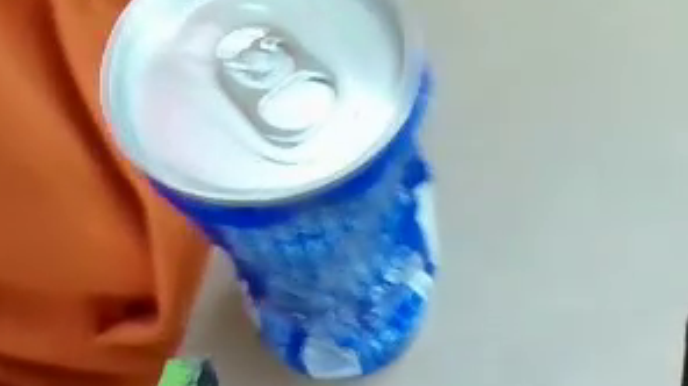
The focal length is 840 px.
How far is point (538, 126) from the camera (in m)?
0.271
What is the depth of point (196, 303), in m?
0.246
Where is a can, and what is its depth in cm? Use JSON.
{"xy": [282, 159], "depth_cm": 12.5}
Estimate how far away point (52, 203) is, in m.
0.221
